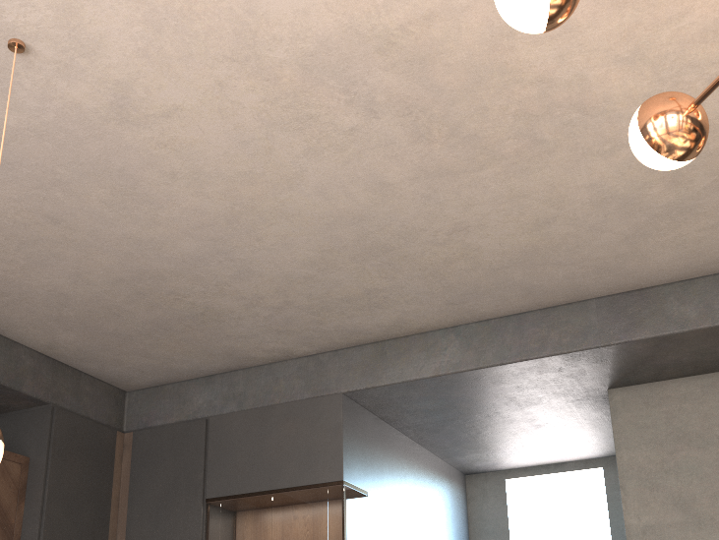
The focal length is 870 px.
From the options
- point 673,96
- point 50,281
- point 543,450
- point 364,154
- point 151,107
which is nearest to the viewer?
point 673,96

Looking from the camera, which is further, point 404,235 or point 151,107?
point 404,235

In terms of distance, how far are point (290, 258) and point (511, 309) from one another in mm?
1403

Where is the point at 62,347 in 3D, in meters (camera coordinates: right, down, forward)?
(-1.86, 0.49, 5.43)

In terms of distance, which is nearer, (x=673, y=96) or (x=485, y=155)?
(x=673, y=96)

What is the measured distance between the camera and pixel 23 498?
522cm

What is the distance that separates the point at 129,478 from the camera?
5813mm

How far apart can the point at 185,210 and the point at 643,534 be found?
126 inches

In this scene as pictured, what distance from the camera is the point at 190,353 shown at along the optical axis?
5558 millimetres

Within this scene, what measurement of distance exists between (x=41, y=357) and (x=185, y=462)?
3.72 ft

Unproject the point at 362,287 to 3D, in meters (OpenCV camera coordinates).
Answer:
(0.02, 0.10, 4.77)

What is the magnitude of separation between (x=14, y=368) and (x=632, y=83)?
3.88 metres

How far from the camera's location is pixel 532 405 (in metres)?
5.70

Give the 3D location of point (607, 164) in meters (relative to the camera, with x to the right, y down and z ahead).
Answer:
(1.05, -0.44, 3.78)

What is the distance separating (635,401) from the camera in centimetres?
533

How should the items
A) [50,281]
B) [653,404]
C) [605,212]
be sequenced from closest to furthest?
[605,212], [50,281], [653,404]

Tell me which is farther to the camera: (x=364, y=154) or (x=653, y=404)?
(x=653, y=404)

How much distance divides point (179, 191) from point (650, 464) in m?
3.20

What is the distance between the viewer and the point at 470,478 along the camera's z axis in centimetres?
731

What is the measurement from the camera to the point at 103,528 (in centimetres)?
557

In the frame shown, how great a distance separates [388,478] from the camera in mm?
5765

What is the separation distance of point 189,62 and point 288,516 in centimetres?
302

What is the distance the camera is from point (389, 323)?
5.20m
